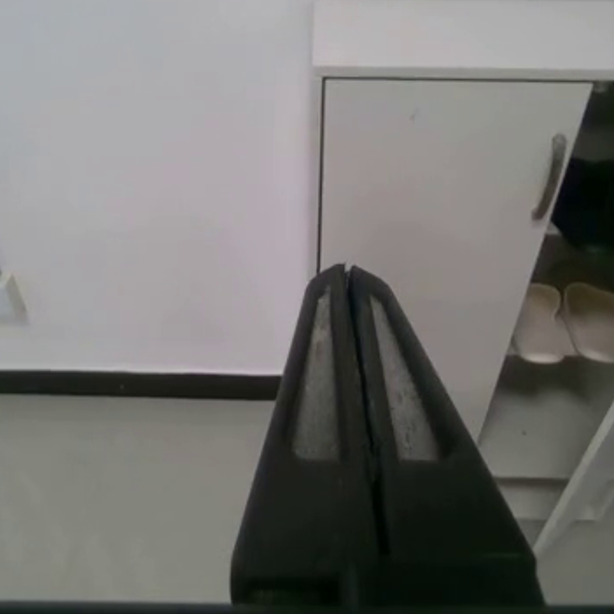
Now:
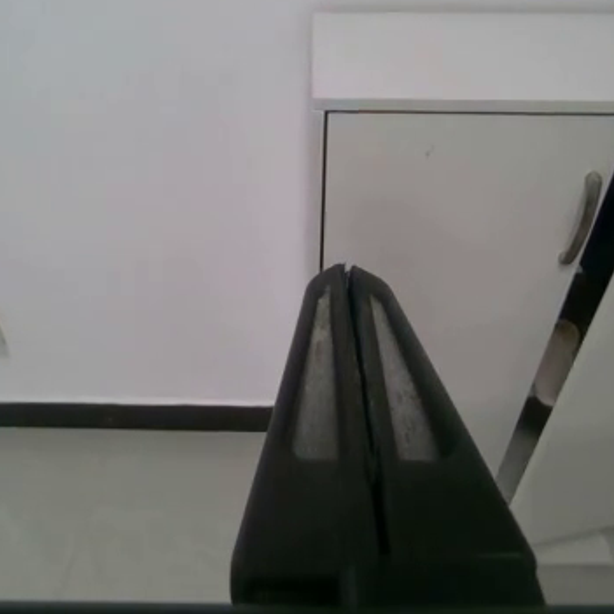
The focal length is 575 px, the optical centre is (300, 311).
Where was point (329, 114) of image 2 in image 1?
[327, 80]
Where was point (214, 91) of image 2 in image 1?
[224, 72]
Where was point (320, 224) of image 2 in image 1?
[320, 181]
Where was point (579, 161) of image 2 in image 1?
[545, 124]
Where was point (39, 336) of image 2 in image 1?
[58, 305]
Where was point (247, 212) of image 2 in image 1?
[253, 186]
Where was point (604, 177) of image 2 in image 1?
[568, 139]
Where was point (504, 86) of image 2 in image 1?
[480, 58]
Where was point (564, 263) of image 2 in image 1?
[535, 218]
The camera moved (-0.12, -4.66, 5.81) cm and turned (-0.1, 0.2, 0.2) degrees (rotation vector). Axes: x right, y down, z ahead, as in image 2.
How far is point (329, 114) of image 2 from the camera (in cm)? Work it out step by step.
Same point in image 1: (327, 80)
Lens distortion: small
Without the rotation = (327, 80) rotated by (0.1, -0.2, -0.2) degrees = (324, 79)
Shift in y = 79 - 114 = -35 px
Pixels from centre = 79 - 311 = -232 px
Depth = (focal length × move down - pixels from centre × move ahead) / shift = (575 × (-4.66) - (-232) × 5.81) / (-35) = (-2679.5 - (-1347.92)) / (-35) = -1331.58 / (-35) = 38.0 cm
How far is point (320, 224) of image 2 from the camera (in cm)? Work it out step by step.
Same point in image 1: (320, 181)
Lens distortion: small
Without the rotation = (320, 181) rotated by (0.1, -0.2, -0.2) degrees = (318, 180)
Shift in y = 180 - 224 = -44 px
Pixels from centre = 180 - 311 = -131 px
Depth = (focal length × move down - pixels from centre × move ahead) / shift = (575 × (-4.66) - (-131) × 5.81) / (-44) = (-2679.5 - (-761.11)) / (-44) = -1918.39 / (-44) = 43.6 cm
